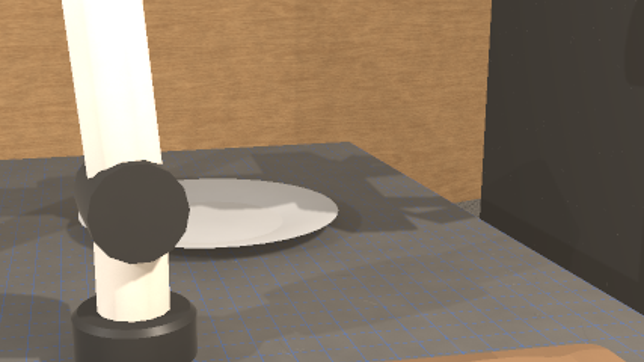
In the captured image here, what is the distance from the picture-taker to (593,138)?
1102 millimetres

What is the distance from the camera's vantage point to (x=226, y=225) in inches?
33.78

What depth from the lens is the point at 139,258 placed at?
20.51 inches

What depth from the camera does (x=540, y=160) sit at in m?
1.22

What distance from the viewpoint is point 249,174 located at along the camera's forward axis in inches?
43.04

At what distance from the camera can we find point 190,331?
55.2 cm

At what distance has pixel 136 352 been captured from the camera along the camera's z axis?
52.6 centimetres

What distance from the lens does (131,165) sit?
1.662 ft

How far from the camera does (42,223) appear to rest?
34.16 inches
